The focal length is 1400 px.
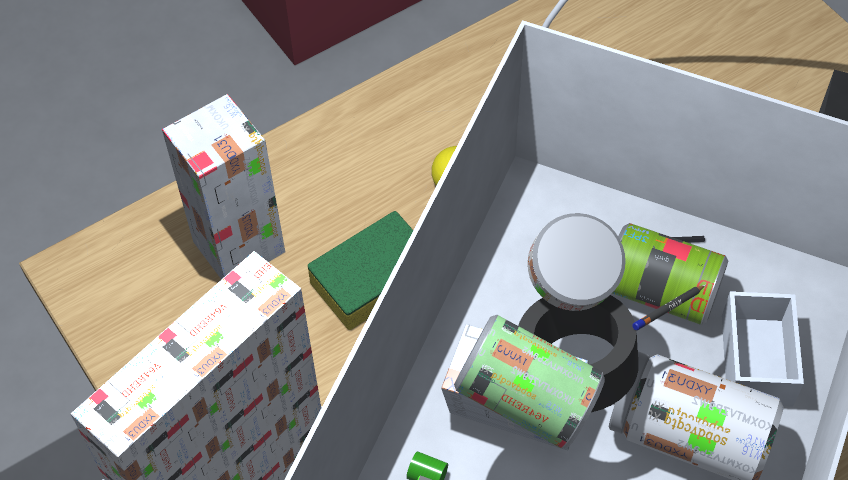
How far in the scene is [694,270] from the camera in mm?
1380

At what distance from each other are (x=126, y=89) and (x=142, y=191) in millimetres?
236

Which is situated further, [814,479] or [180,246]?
[180,246]

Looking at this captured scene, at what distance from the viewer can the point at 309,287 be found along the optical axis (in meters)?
1.46

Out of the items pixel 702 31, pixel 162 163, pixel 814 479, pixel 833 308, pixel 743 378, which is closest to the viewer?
pixel 814 479

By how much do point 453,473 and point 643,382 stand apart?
0.667 feet

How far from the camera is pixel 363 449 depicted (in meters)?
1.32

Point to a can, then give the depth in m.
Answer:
(530, 382), 1.156 m

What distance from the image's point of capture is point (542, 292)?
1262 mm

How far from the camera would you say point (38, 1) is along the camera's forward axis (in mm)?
2704

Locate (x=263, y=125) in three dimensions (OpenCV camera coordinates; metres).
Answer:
(-0.291, -0.207, 2.533)

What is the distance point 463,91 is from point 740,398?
509 millimetres

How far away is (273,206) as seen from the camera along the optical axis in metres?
1.41

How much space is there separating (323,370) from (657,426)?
13.42 inches

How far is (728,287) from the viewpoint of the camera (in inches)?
57.23

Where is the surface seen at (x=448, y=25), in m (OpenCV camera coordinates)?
(0.047, -0.408, 2.657)

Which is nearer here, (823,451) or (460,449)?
(823,451)

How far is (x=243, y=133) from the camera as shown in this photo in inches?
52.14
